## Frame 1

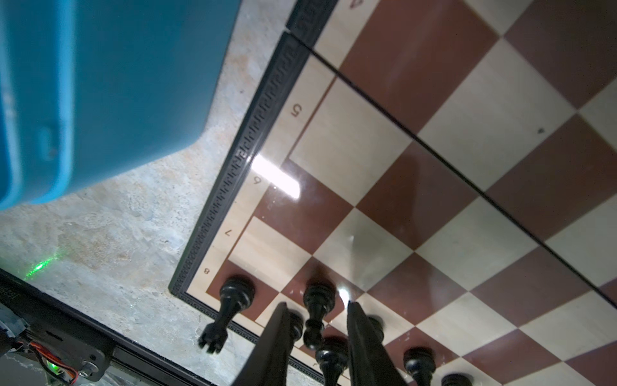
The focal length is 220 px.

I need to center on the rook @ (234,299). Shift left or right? Measured against the claw, the rook @ (234,299) lies left.
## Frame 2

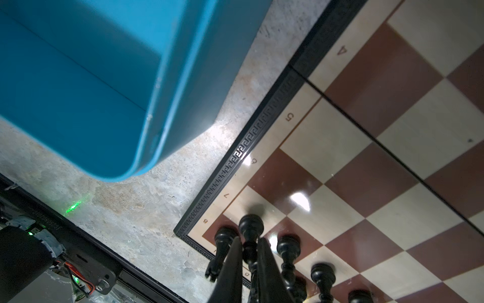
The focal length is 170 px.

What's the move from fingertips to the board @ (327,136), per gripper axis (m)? To bring the fingertips to the board @ (327,136), the gripper must move 0.040 meters to the right, 0.055 meters up and 0.016 meters forward.
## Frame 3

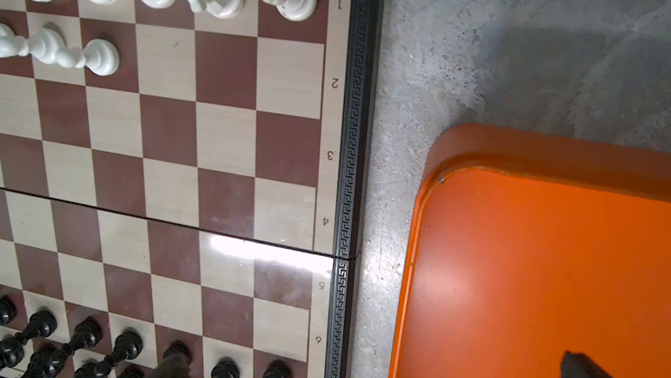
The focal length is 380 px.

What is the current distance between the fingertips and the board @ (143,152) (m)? Right now, the board @ (143,152) is 0.164 meters from the gripper tips.
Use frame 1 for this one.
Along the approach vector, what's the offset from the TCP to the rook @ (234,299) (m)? In the gripper's forward direction, the gap from the tips to the rook @ (234,299) measures 0.012 meters.
